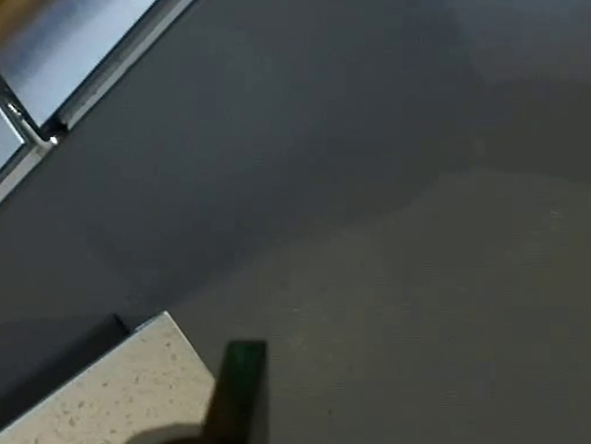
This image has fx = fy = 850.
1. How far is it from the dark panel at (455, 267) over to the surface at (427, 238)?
About 1.9 cm.
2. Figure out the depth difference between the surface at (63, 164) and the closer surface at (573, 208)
About 17.8 cm.
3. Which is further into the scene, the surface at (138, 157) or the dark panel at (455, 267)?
The surface at (138, 157).
